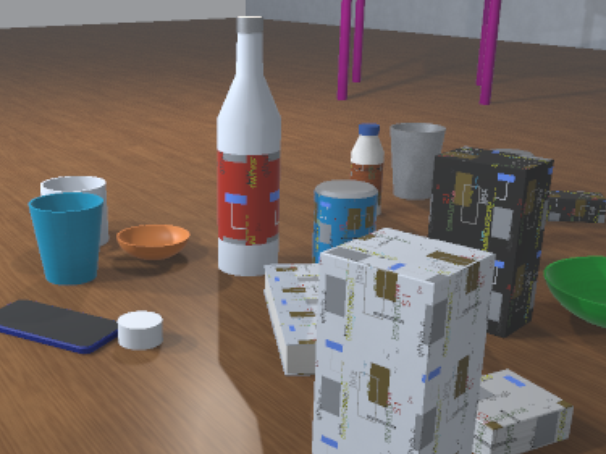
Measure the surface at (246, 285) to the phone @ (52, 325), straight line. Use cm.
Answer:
The distance of the surface at (246, 285) from the phone @ (52, 325) is about 24.6cm.
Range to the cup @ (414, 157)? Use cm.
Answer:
Relative to the camera, the cup @ (414, 157) sits at a depth of 134.6cm.
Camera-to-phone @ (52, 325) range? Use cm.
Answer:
The phone @ (52, 325) lies at roughly 83.7cm from the camera.
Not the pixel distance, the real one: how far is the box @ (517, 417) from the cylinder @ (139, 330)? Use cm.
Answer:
Between the box @ (517, 417) and the cylinder @ (139, 330), the distance is 36.0cm.
